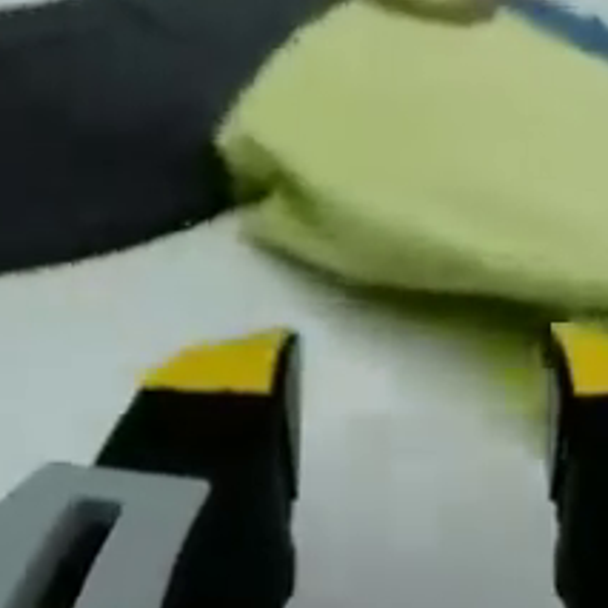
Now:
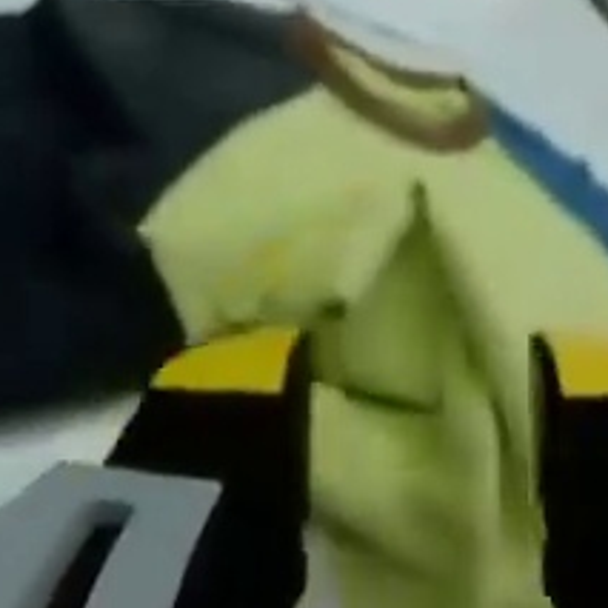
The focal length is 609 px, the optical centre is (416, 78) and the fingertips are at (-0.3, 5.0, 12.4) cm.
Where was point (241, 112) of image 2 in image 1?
[288, 28]
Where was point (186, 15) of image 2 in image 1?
out of view
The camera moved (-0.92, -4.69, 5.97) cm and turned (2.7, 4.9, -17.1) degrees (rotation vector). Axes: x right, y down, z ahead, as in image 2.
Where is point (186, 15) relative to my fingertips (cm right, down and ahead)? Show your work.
In image 1: out of view, so can't triangulate
Estimated depth ≈ 24.5 cm
Right of the camera ≈ -9.8 cm
Down from the camera ≈ -2.7 cm
From the fingertips = (right, down, depth) − fingertips = (-9.8, -2.7, 24.5) − (-0.3, 5.0, 12.4) = (-9.5, -7.7, 12.1) cm
Would the fingertips close on that exact spot? no
